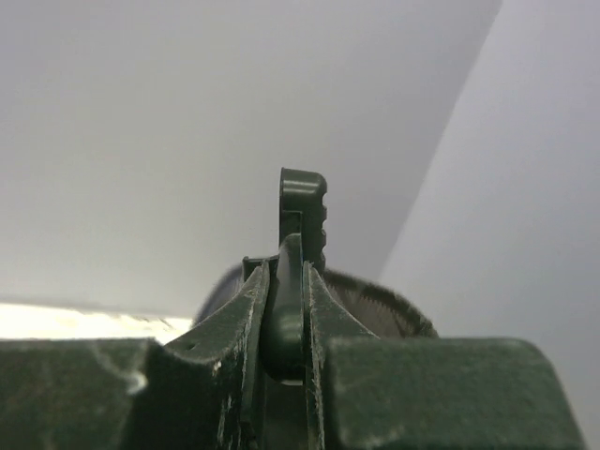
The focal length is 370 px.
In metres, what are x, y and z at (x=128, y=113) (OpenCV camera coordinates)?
(-0.243, -0.158, 0.511)

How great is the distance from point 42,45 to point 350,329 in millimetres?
554

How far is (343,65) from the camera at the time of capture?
51.3 centimetres

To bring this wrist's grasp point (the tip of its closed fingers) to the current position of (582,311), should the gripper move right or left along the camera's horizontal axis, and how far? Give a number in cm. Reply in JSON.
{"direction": "right", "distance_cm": 27.5}

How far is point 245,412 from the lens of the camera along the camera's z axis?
0.08m

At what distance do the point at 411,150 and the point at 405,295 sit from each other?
24.5 cm

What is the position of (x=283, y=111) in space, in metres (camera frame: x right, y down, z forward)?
(-0.028, -0.169, 0.537)

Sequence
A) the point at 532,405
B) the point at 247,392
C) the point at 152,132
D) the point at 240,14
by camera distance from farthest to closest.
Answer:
1. the point at 152,132
2. the point at 240,14
3. the point at 247,392
4. the point at 532,405

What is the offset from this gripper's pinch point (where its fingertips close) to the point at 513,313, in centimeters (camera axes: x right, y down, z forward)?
(25.0, 8.1, 27.3)

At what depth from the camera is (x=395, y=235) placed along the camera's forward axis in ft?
2.26

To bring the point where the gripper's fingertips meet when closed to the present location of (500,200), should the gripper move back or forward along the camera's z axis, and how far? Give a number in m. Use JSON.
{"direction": "forward", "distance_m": 0.313}

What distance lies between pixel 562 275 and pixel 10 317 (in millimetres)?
811

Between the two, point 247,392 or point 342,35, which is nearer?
point 247,392

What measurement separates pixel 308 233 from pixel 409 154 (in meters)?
0.45

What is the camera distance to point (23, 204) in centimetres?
56.1

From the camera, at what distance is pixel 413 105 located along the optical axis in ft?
1.83

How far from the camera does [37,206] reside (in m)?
0.57

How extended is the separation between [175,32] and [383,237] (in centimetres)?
46.9

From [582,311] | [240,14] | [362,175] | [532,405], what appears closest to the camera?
[532,405]

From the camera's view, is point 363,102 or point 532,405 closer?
point 532,405

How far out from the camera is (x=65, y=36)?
0.45m

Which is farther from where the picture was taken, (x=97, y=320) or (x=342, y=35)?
(x=97, y=320)

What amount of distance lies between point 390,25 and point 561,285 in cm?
38.2

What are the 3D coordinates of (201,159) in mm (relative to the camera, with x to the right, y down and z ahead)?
(-155, -103, 563)

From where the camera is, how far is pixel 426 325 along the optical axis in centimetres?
40.3

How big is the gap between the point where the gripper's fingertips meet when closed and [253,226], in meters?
0.50

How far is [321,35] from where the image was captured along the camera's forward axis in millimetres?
489
